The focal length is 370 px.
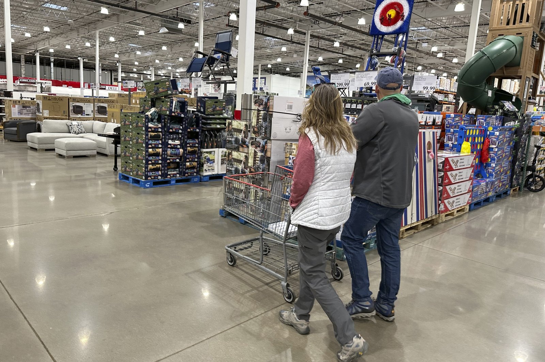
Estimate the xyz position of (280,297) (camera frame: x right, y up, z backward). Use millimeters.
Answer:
(65, -991, -3184)

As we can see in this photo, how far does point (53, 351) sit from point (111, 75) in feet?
145

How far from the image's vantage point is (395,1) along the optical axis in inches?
195

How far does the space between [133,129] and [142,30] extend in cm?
1230

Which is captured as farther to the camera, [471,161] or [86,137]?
[86,137]

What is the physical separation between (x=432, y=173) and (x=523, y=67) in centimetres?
440

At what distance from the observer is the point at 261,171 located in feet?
16.5

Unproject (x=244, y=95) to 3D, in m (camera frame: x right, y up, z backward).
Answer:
(-0.41, 1.25, -5.49)

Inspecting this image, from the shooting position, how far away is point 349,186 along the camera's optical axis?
7.80 ft

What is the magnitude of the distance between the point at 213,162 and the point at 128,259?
4.50m

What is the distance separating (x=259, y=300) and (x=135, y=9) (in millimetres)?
16182

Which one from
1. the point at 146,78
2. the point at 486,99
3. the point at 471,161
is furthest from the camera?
the point at 146,78

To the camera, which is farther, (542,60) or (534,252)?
(542,60)

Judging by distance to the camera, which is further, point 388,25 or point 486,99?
point 486,99

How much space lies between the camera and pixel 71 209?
17.7ft

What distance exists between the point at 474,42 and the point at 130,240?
1105 centimetres

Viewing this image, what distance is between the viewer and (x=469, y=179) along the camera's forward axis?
602 centimetres

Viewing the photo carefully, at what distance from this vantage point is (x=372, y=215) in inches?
104

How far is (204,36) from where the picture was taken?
2505 cm

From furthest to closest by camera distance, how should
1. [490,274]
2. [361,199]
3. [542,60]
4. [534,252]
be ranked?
[542,60] > [534,252] > [490,274] > [361,199]

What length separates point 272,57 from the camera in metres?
29.6

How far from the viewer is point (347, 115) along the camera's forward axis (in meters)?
4.57

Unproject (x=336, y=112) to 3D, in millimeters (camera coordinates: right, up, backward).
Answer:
(393, 421, -2320)
